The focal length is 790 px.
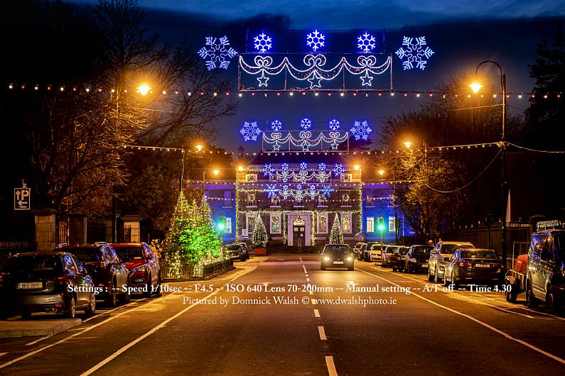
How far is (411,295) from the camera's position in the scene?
91.2 ft

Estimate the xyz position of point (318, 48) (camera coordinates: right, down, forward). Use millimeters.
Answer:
(1270, -4993, 28172)

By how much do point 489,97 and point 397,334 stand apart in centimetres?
4294

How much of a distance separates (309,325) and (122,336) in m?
4.17

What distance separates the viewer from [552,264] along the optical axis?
21.5 meters

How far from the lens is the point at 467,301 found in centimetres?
2544

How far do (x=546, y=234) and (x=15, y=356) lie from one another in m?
15.3

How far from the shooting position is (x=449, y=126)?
5862cm

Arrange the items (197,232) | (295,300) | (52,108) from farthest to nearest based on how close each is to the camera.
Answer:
(197,232), (52,108), (295,300)

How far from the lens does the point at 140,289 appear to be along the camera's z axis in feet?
91.2

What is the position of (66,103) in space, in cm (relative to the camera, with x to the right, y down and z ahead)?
(-972, -379, 3544)

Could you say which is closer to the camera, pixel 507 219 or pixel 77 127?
pixel 77 127

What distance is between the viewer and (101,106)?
35.7m

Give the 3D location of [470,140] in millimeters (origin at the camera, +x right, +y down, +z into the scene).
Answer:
(13631, -3472, 57031)

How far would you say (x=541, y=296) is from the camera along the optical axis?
73.7 feet

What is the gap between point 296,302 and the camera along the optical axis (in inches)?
949

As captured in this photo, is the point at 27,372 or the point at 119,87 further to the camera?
the point at 119,87

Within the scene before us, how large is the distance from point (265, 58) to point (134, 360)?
17.4 m

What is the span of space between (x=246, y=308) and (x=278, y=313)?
167 centimetres

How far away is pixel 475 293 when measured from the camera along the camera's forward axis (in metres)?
30.0

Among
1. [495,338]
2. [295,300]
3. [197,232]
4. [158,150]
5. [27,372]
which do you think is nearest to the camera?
[27,372]

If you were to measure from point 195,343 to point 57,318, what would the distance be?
6.85 meters

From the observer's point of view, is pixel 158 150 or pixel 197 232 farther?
pixel 158 150
